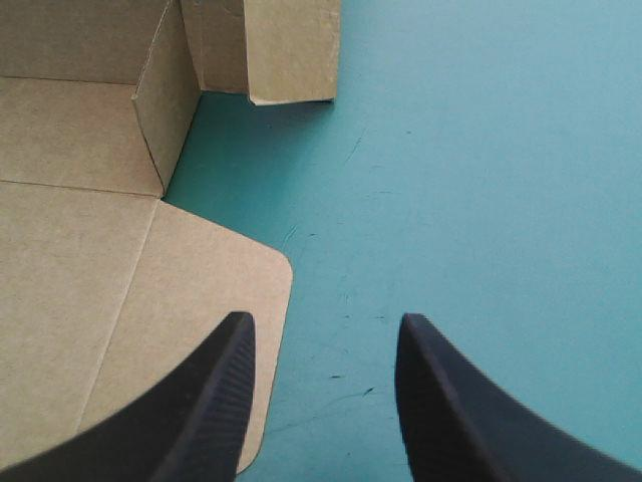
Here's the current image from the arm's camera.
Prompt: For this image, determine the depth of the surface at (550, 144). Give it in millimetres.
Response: 348 mm

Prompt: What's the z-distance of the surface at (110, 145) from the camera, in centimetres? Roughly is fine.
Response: 34 cm

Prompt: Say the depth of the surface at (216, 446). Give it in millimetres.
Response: 86 mm

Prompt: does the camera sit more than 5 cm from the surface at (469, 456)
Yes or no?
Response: yes

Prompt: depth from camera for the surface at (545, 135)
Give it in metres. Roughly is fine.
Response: 0.35 m

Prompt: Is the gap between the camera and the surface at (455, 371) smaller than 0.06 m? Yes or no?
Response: no

